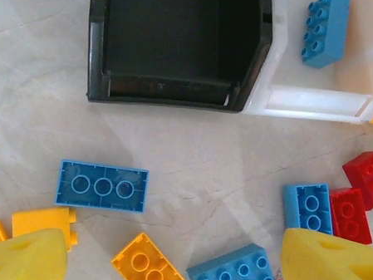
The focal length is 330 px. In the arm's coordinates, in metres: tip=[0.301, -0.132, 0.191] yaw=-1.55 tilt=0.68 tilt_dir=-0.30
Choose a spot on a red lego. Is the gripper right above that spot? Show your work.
Red lego: at (348, 214)
Spot straight below the gripper: (122, 208)
Offset right in the image ~ 0.194 m
Offset up in the image ~ -0.011 m
Image right, in the arm's axes = (cos(yaw), sin(yaw)) = (cos(-1.55), sin(-1.55)) = (0.021, -1.000)
Image up, in the arm's axes = (-sin(yaw), cos(yaw)) = (1.000, 0.021)
Move = offset right * image right + offset up * image up = 0.194 * (0.021, -1.000) + (-0.011) * (1.000, 0.021) = (-0.007, -0.194) m
Target = tip + move = (0.301, -0.132) + (-0.007, -0.194) = (0.294, -0.326) m
Length of the move = sqrt((-0.007)**2 + (-0.194)**2) = 0.194 m
Lined up (within 0.02 m)? 0.194 >= 0.02, so no
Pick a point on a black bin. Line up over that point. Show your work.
Black bin: at (97, 22)
Spot straight below the gripper: (122, 208)
Offset right in the image ~ -0.023 m
Offset up in the image ~ 0.114 m
Image right, in the arm's axes = (cos(yaw), sin(yaw)) = (cos(-1.55), sin(-1.55)) = (0.021, -1.000)
Image up, in the arm's axes = (-sin(yaw), cos(yaw)) = (1.000, 0.021)
Move = offset right * image right + offset up * image up = -0.023 * (0.021, -1.000) + 0.114 * (1.000, 0.021) = (0.114, 0.025) m
Target = tip + move = (0.301, -0.132) + (0.114, 0.025) = (0.415, -0.107) m
Length of the move = sqrt(0.114**2 + 0.025**2) = 0.117 m
Lined up before the move (within 0.02 m)? 0.117 >= 0.02, so no
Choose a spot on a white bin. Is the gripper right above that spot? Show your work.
White bin: at (317, 103)
Spot straight below the gripper: (122, 208)
Offset right in the image ~ 0.156 m
Offset up in the image ~ 0.081 m
Image right, in the arm's axes = (cos(yaw), sin(yaw)) = (cos(-1.55), sin(-1.55)) = (0.021, -1.000)
Image up, in the arm's axes = (-sin(yaw), cos(yaw)) = (1.000, 0.021)
Move = offset right * image right + offset up * image up = 0.156 * (0.021, -1.000) + 0.081 * (1.000, 0.021) = (0.084, -0.154) m
Target = tip + move = (0.301, -0.132) + (0.084, -0.154) = (0.385, -0.286) m
Length of the move = sqrt(0.084**2 + (-0.154)**2) = 0.175 m
Lined up (within 0.02 m)? 0.175 >= 0.02, so no
